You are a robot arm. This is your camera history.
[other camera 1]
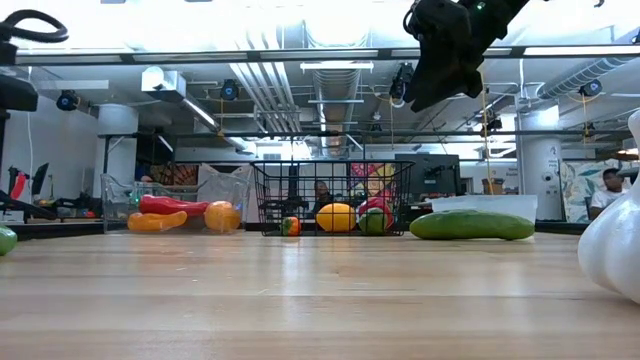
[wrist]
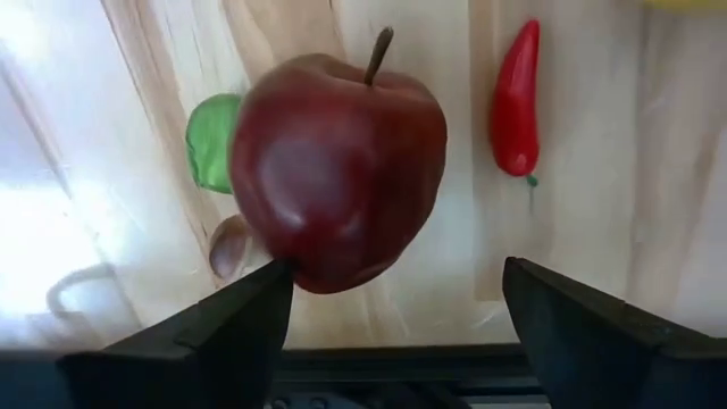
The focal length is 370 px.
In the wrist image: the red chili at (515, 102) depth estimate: 12.6 centimeters
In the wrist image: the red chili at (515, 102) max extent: 4.8 centimeters
